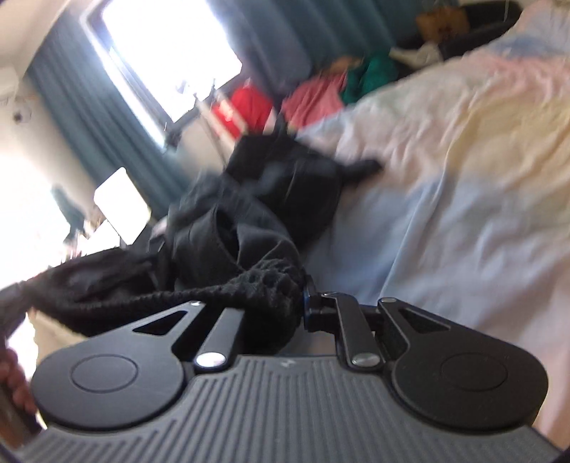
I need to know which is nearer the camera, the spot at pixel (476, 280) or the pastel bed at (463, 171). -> The spot at pixel (476, 280).
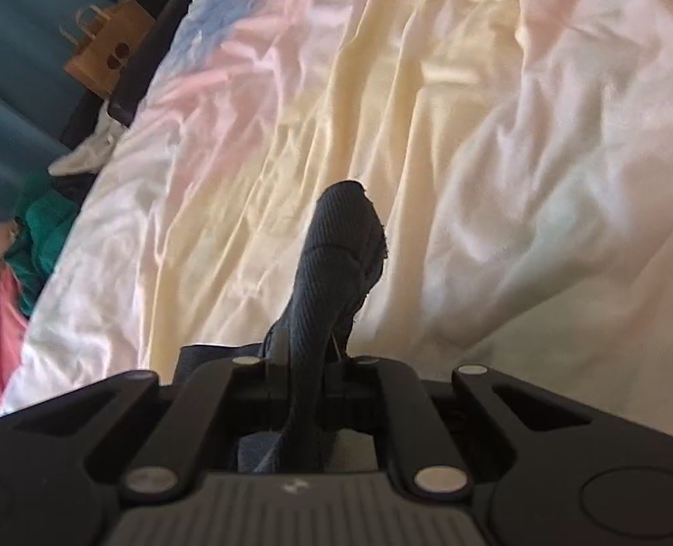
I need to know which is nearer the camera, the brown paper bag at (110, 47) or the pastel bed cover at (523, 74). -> The pastel bed cover.
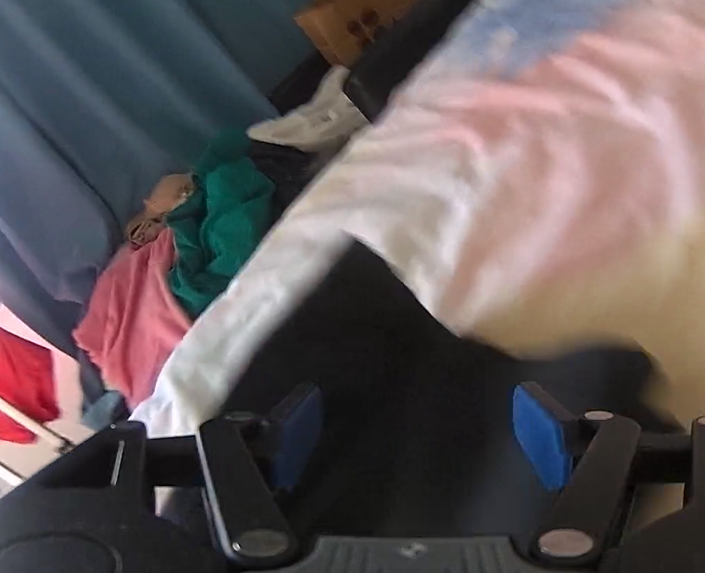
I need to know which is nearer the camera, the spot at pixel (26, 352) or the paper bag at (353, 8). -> The spot at pixel (26, 352).
